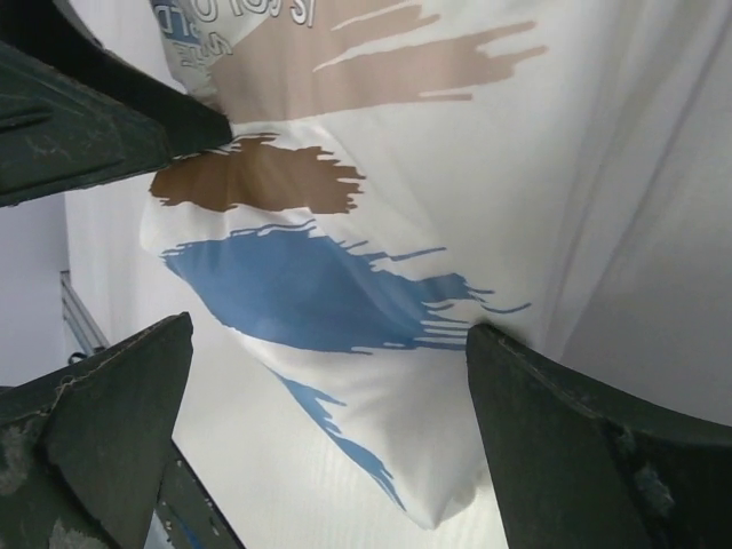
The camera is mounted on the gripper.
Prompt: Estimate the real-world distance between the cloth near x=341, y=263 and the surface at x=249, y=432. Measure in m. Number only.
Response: 0.177

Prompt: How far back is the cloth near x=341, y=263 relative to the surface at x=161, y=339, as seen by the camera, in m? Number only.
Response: 0.040

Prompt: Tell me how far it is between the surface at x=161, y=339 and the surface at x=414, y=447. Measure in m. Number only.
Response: 0.080

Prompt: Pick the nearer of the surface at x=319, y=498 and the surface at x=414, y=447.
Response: surface at x=414, y=447

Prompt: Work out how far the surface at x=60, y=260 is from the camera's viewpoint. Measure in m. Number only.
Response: 0.690

